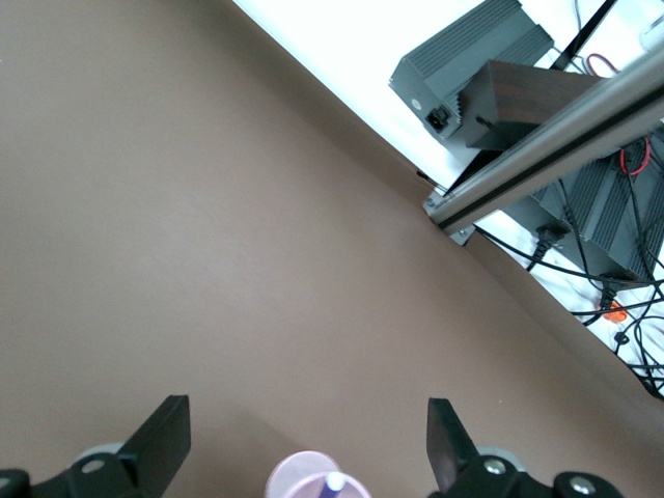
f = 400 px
Q: My fingers need to get to the purple pen. Left or right, up or down, forward or back, by how much each, in inches? Leave out the unit. Use signs: + is left and up and forward.
A: (-0.4, -4.8, 5.0)
